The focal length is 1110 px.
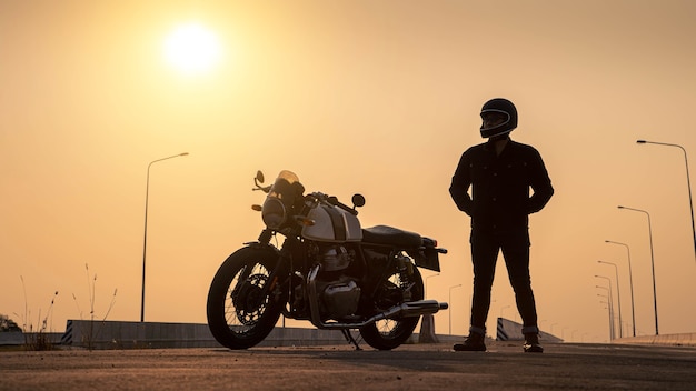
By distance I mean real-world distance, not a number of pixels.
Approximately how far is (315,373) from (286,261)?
4.29 m

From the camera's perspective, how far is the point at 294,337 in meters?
36.3

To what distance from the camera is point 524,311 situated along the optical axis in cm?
1071

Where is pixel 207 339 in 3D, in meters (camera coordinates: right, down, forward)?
(-4.05, 4.15, 31.89)

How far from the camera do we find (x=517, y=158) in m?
10.7

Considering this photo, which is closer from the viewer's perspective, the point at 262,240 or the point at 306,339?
the point at 262,240

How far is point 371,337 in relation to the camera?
11.5 meters

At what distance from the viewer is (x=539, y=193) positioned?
10703 mm

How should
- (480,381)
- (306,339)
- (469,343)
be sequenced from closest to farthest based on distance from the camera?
(480,381) < (469,343) < (306,339)

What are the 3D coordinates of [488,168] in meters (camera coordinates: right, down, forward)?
(1.37, -0.27, 10.77)

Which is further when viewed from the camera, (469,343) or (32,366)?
(469,343)

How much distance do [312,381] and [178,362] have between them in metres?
1.97

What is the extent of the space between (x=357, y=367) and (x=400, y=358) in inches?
55.1

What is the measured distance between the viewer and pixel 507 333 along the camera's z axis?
1324 inches

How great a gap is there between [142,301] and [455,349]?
27.3 m

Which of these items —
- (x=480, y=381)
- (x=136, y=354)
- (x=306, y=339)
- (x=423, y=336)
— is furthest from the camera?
(x=306, y=339)

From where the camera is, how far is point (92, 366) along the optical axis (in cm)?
694

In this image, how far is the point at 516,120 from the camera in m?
10.6

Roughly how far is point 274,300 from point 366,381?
461cm

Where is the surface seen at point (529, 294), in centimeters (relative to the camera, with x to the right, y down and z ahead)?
(176, 96, 1072)

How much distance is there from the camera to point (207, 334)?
31984 millimetres

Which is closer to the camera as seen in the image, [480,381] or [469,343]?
[480,381]

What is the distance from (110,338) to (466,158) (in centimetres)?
1684
